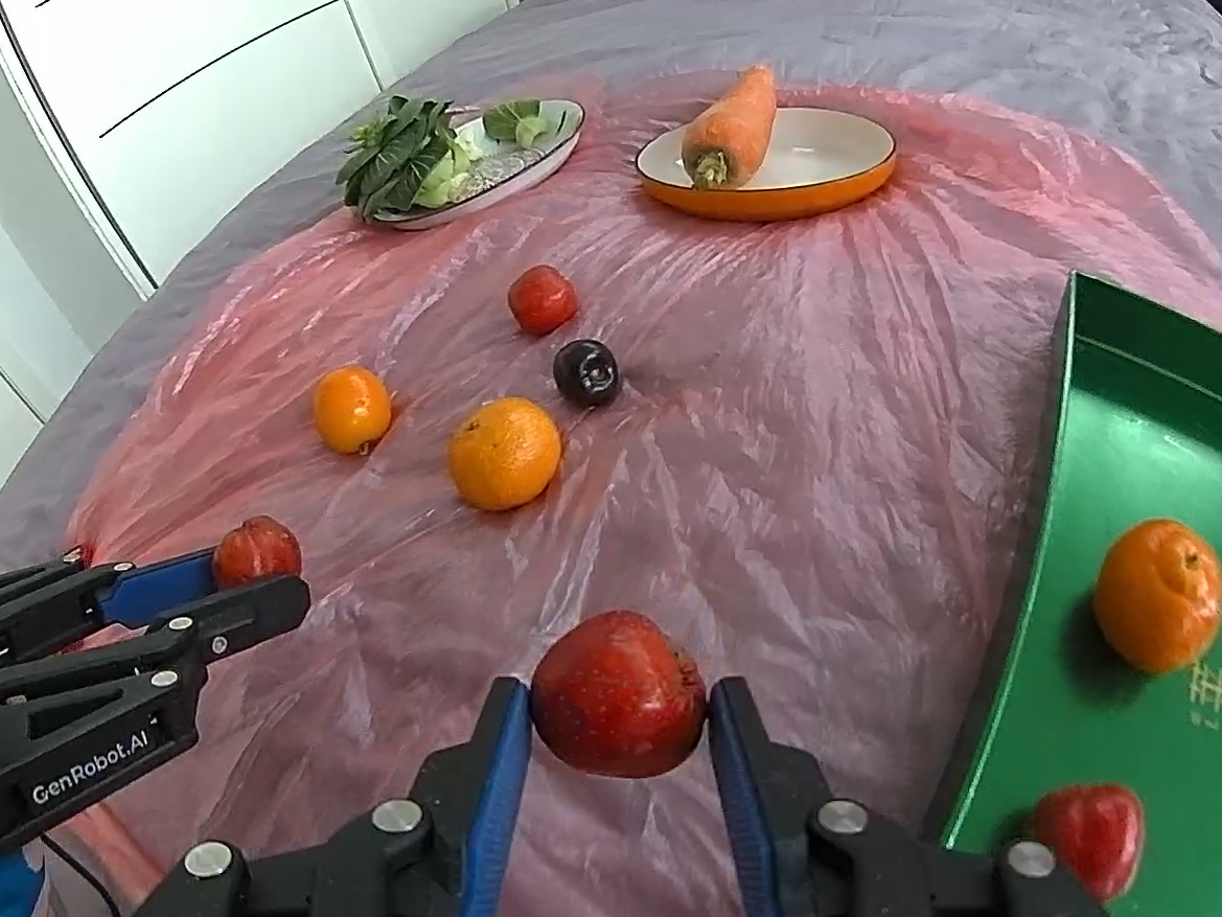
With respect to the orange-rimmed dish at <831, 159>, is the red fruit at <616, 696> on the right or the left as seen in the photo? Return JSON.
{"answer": "left"}
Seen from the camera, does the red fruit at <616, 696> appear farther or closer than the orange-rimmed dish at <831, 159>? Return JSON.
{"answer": "closer"}
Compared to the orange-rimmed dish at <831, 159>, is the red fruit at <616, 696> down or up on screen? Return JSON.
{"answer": "down"}
